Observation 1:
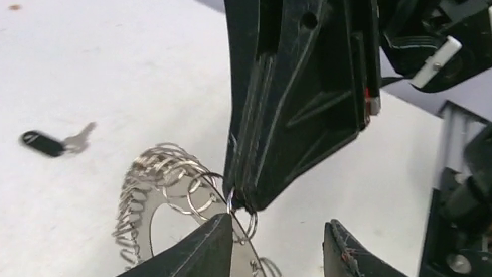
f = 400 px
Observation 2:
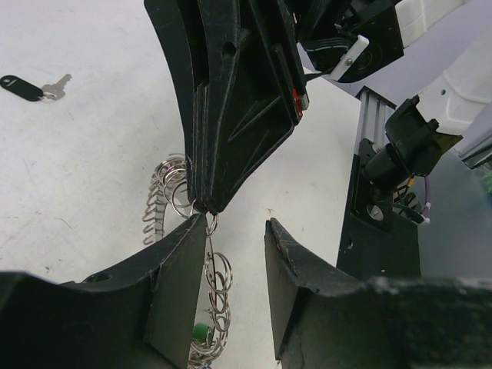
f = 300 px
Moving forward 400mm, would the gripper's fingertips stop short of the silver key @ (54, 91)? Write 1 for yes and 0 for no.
0
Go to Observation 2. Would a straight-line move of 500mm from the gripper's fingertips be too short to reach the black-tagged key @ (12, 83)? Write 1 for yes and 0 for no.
0
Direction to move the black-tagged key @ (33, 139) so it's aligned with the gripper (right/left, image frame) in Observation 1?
right
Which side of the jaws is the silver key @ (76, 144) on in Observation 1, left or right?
left
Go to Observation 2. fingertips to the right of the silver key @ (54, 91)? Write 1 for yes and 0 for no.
1
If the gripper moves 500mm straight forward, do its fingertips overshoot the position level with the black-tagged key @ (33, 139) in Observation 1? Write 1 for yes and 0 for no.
1
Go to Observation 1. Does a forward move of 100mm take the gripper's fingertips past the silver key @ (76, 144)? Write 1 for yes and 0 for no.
0
